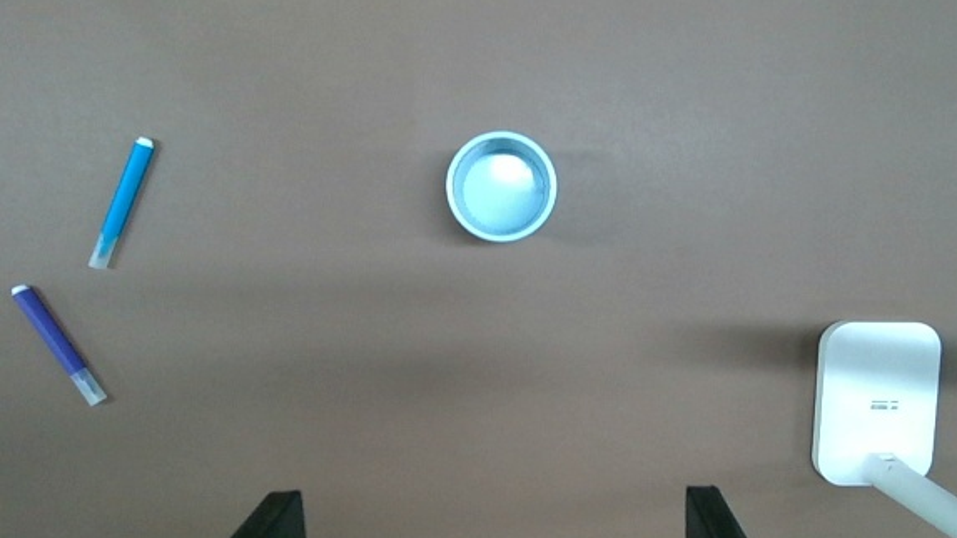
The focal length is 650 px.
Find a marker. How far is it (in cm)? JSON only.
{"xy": [35, 309], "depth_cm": 60.7}
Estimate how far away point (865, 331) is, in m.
0.64
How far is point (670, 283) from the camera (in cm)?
64.2
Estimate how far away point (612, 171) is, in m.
0.63
